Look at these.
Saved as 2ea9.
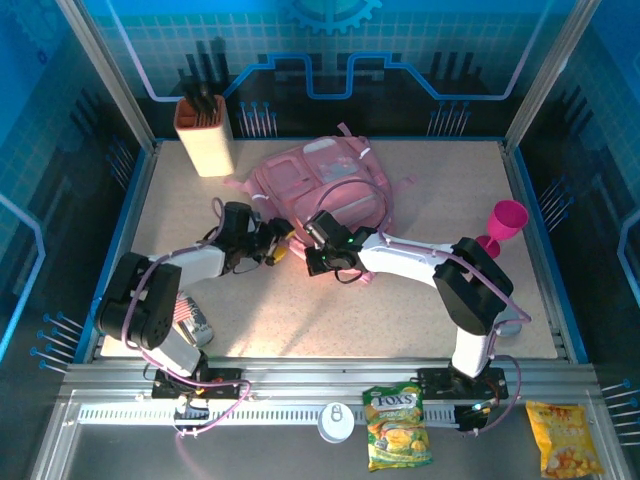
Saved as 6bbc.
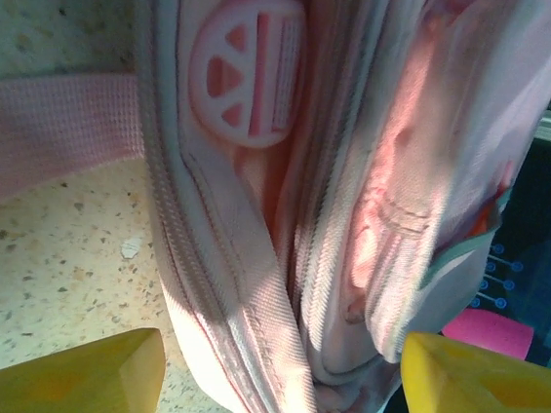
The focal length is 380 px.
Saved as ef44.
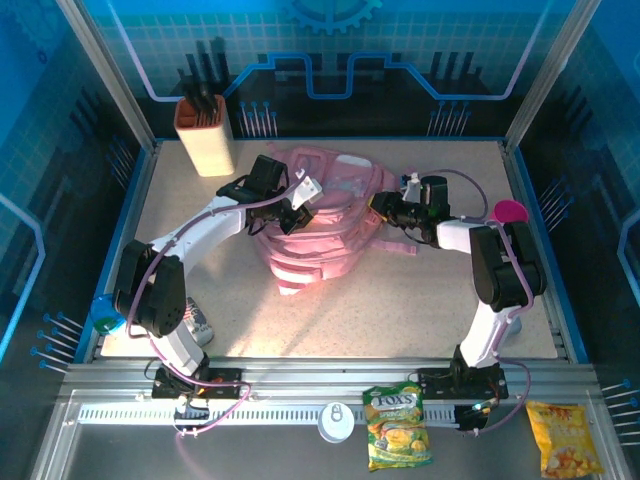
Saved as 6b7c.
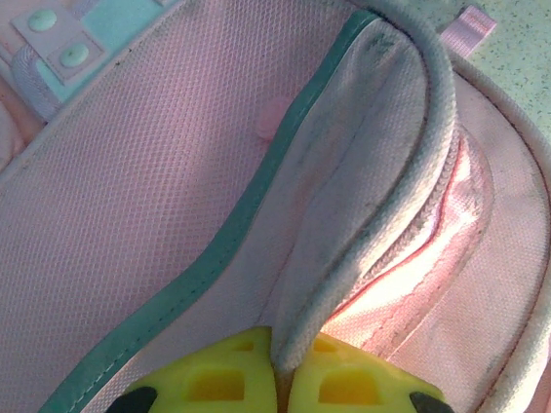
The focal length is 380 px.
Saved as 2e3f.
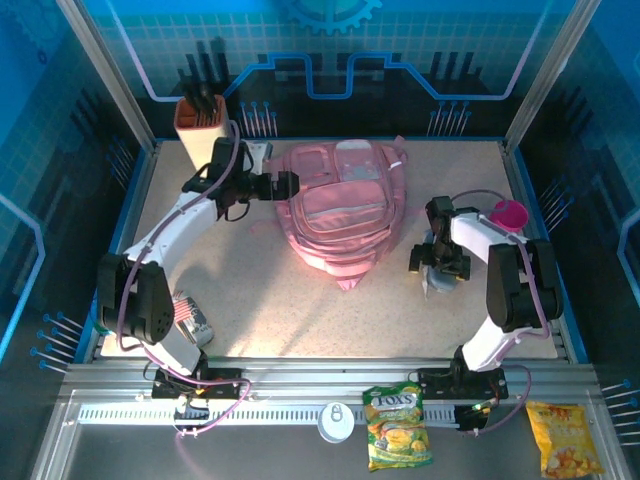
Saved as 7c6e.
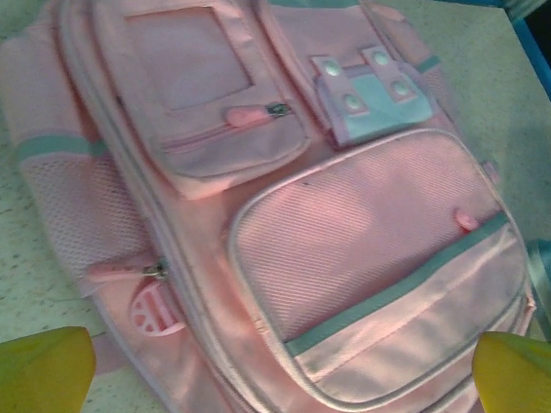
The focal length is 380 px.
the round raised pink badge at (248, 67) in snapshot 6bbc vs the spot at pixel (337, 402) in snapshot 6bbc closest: the round raised pink badge at (248, 67) in snapshot 6bbc
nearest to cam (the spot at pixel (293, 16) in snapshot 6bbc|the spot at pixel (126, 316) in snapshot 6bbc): the spot at pixel (293, 16) in snapshot 6bbc
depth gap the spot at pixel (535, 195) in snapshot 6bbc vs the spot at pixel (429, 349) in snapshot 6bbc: 0.630 m
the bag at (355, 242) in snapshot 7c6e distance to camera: 0.242 m
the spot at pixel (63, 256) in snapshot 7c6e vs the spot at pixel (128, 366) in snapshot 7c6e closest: the spot at pixel (63, 256) in snapshot 7c6e
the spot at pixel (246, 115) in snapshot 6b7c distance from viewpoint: 0.165 m
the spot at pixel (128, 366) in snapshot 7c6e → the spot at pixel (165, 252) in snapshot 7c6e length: 0.090 m
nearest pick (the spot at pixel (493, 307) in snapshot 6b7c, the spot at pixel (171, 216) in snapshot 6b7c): the spot at pixel (493, 307) in snapshot 6b7c
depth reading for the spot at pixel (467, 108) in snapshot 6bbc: 0.099 m
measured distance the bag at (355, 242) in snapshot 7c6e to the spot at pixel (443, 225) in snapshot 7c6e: 0.076 m
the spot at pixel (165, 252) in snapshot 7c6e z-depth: 0.218 m
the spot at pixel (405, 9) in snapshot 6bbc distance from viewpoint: 0.087 m
